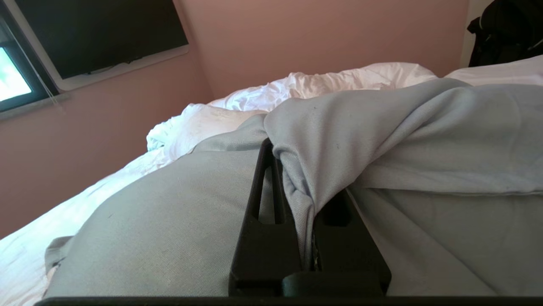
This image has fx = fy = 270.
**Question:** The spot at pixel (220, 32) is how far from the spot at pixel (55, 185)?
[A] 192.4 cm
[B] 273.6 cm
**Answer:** A

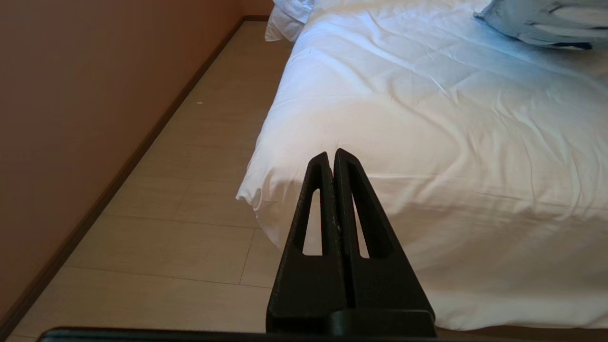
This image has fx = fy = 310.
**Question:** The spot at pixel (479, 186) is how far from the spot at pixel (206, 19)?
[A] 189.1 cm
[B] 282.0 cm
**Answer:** A

